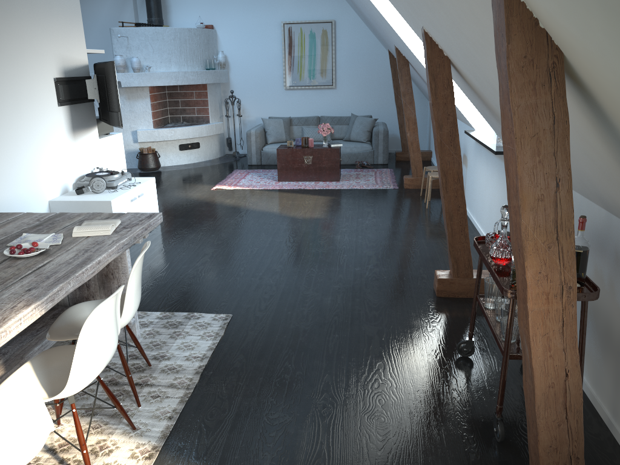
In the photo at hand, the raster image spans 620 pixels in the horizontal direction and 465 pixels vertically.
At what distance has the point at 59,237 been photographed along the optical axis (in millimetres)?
2901

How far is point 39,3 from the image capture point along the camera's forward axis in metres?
4.80

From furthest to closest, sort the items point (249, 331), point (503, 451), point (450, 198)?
point (450, 198)
point (249, 331)
point (503, 451)

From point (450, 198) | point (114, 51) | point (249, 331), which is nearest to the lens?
point (249, 331)

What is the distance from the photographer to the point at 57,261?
255 cm

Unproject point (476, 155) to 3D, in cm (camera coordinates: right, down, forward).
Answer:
(173, -80, 560)

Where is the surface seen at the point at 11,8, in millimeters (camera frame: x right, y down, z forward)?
(-2462, -1849, 4425)

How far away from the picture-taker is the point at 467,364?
3.05 metres

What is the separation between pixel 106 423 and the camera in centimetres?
261

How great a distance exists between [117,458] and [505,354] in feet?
5.81

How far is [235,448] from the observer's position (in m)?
2.42

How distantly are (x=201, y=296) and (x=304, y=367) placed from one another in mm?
1295

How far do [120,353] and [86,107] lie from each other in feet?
12.3

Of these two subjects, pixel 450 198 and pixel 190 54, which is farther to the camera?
pixel 190 54

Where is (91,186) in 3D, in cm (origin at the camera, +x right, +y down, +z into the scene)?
(-208, -44, 513)

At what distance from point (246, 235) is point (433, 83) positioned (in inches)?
105

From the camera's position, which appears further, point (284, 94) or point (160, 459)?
point (284, 94)

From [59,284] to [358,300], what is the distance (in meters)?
2.19

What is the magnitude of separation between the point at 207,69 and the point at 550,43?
8811 mm

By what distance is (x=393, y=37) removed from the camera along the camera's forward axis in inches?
247

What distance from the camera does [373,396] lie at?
278 cm

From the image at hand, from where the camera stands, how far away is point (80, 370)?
2071 millimetres

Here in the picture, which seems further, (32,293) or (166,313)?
(166,313)
